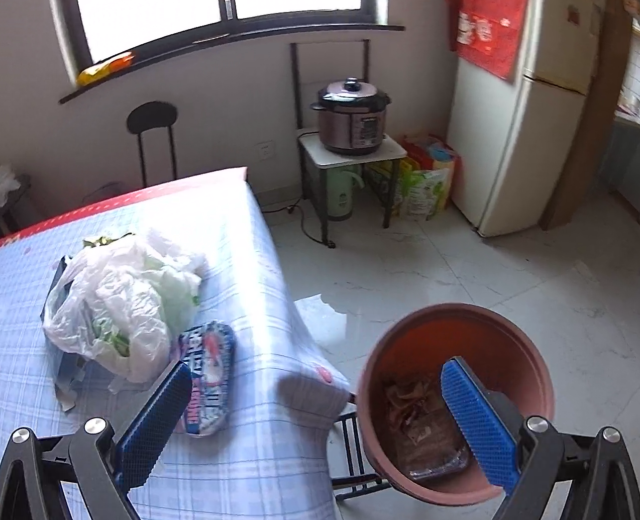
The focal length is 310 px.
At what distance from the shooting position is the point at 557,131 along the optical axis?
100.5 centimetres

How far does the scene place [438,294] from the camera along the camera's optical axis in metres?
1.246

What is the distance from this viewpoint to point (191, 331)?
307mm

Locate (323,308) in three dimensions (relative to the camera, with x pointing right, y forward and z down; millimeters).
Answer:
(15, 1227, 192)

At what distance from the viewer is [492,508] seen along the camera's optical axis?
2.103 ft

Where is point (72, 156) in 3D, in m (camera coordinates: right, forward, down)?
(-1.162, 1.051, -0.505)

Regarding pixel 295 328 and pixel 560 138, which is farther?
pixel 560 138

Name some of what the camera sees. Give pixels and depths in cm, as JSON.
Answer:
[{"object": "brown round bin", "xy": [494, 345], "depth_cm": 38.0}, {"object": "white fridge", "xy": [517, 98], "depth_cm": 91.9}, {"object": "plastic bag", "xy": [120, 304], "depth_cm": 26.0}, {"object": "rice cooker", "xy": [351, 116], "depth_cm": 103.1}, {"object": "flat snack packet", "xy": [209, 380], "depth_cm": 26.6}]

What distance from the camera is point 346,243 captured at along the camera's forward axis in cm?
145.5

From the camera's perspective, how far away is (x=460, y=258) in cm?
137.3

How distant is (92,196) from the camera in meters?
1.219

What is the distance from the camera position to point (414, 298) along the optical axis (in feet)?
4.062

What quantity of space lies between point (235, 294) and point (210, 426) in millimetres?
156

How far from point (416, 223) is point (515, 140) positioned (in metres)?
0.673

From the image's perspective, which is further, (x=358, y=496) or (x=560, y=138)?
(x=560, y=138)

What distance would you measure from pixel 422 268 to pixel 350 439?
80.8 cm

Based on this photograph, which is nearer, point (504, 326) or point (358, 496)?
point (504, 326)

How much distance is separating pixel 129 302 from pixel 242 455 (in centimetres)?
18.3
